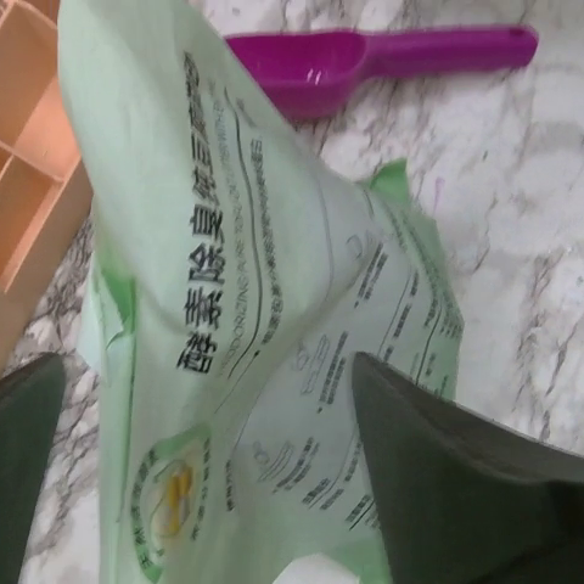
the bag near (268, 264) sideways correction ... Right 1.9 centimetres.
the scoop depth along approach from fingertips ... 26.6 centimetres.
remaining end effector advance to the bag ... 3.6 centimetres.
